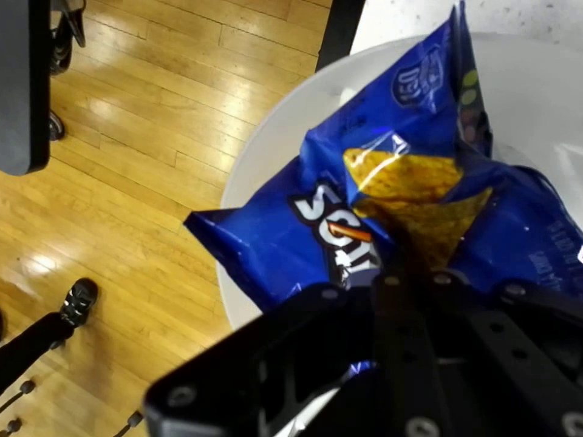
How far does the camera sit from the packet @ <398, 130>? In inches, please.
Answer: About 5.4 in.
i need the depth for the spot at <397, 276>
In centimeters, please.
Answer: About 13.2 cm.
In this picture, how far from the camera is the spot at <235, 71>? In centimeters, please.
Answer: Roughly 140.8 cm from the viewpoint.
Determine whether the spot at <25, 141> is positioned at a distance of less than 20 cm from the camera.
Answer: no
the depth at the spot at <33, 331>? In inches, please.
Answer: I'd estimate 77.4 in.
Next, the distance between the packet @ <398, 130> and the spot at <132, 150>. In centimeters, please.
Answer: Estimated: 167.5 cm.
